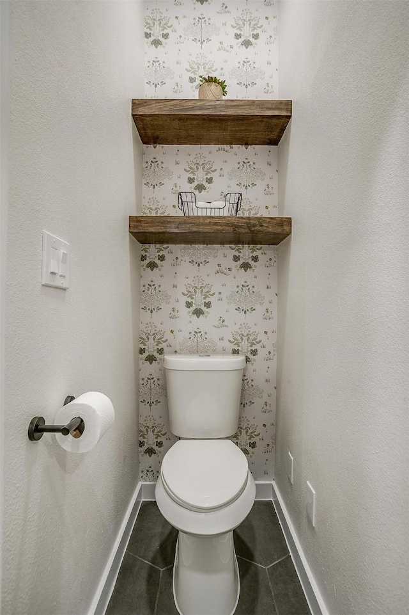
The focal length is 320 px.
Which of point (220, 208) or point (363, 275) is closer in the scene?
point (363, 275)

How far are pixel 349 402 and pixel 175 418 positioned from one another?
2.95ft

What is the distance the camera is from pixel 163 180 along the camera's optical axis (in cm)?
172

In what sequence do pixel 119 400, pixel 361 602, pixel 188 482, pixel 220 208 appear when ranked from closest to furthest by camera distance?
pixel 361 602 → pixel 188 482 → pixel 119 400 → pixel 220 208

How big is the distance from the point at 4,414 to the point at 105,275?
0.64 meters

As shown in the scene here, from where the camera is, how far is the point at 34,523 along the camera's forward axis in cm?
67

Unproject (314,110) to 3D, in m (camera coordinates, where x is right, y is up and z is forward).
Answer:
(0.39, 0.70, 1.14)

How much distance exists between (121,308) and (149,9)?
1.64 meters

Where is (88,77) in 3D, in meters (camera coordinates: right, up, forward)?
(-0.35, 0.69, 0.96)

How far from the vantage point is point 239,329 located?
1707mm

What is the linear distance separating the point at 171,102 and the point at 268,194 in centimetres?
65

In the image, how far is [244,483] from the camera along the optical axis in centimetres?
108

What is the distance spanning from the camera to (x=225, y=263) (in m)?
1.70

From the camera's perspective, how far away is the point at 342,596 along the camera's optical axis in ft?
2.91

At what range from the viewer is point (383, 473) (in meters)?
0.70

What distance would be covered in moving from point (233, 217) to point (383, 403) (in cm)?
100

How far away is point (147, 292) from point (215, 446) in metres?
0.84

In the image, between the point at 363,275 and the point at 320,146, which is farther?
the point at 320,146

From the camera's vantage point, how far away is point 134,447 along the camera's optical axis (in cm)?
160

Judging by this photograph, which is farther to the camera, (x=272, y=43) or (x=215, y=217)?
(x=272, y=43)

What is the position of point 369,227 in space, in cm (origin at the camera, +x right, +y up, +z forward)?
(40, 19, 76)

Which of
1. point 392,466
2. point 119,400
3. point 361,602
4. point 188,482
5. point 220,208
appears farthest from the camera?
point 220,208

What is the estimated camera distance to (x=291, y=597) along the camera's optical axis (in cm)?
113
